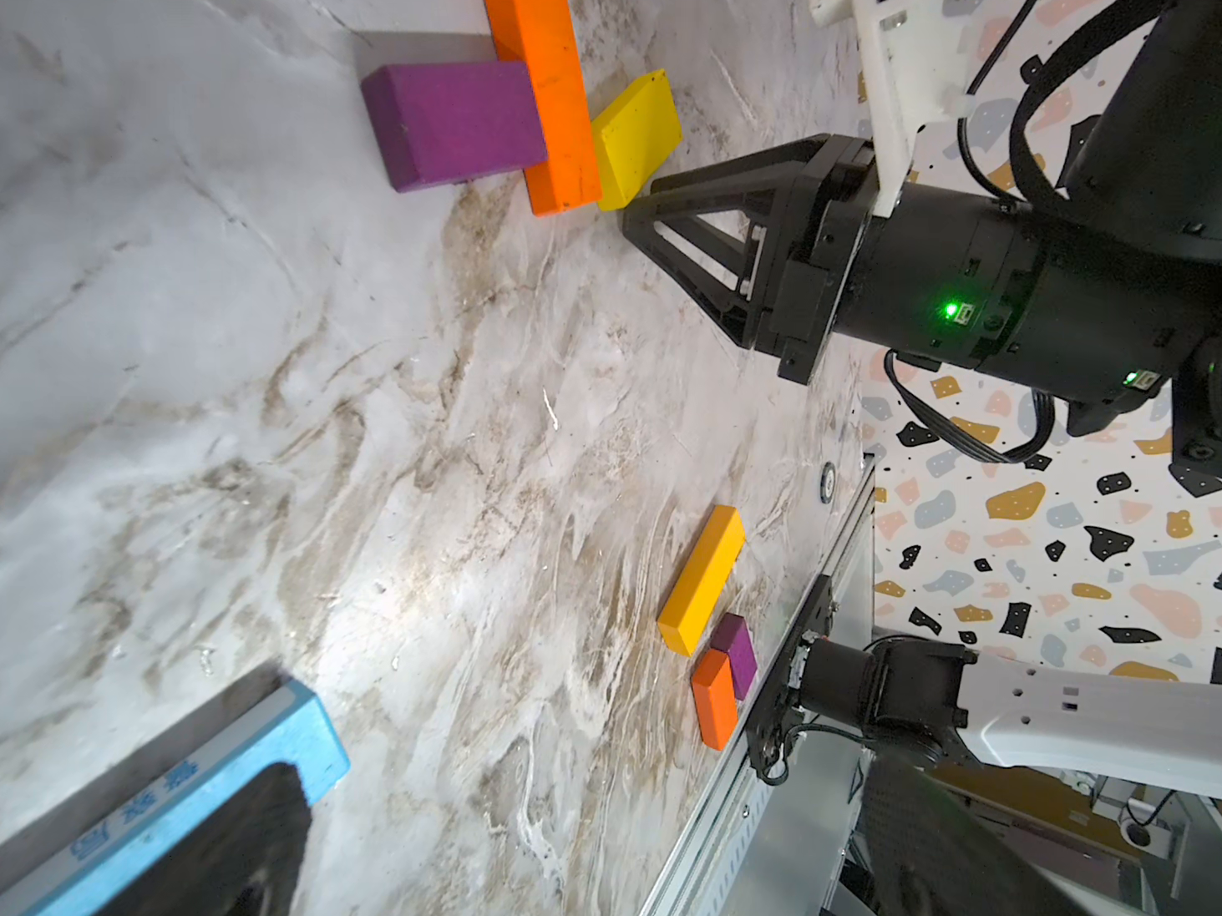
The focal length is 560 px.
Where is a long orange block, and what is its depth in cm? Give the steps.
Location: (714, 675)
Opposite edges: (707, 651), (721, 750)
Span in pixels = sqrt((721 - 707)^2 + (750 - 651)^2) = 100 px
Real span ≈ 6.7 cm
Depth = focal length * real span / span in pixels = 560 * 6.7 / 100 = 37.5 cm
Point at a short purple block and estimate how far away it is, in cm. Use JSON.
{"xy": [453, 112], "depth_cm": 17.1}
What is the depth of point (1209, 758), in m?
0.321
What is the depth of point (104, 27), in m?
0.119
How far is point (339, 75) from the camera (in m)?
0.157
